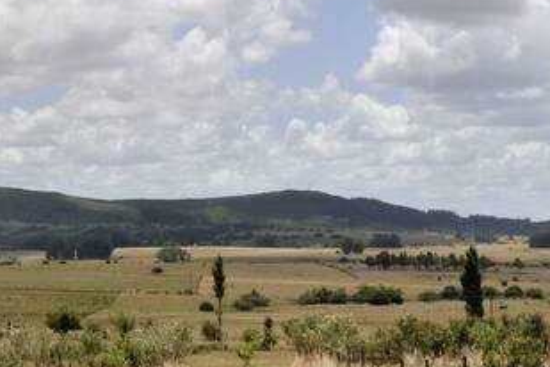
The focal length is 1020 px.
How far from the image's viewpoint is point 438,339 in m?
61.4

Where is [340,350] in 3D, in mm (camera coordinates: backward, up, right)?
(-65190, -10732, 4236)

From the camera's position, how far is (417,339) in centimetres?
6038

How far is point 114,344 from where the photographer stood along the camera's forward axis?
49.5m

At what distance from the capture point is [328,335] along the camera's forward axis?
71265 millimetres

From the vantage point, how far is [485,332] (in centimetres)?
5828

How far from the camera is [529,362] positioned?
25.2 metres

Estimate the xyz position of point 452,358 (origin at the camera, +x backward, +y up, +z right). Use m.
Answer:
(-65.34, -11.33, 11.47)

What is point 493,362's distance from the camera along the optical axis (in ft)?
87.0

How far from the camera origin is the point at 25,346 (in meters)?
65.3
